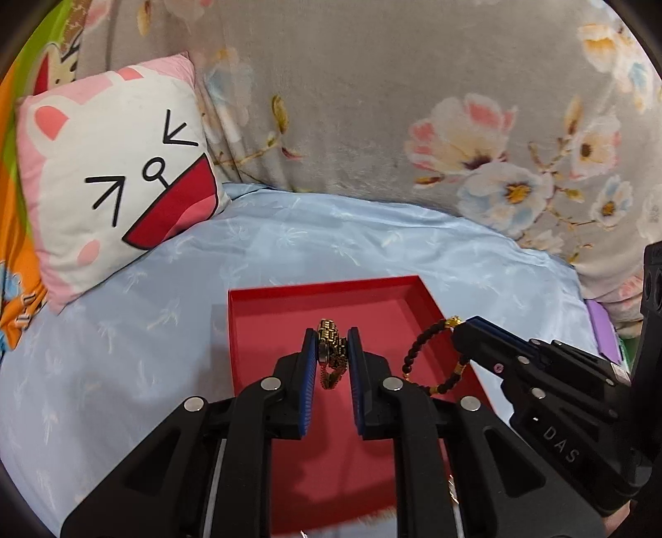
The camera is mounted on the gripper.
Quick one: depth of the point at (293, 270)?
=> Around 35.9 centimeters
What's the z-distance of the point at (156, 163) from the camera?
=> Around 27.1 centimeters
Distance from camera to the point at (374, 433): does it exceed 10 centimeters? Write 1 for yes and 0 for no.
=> 0
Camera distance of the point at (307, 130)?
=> Around 38.5 centimeters
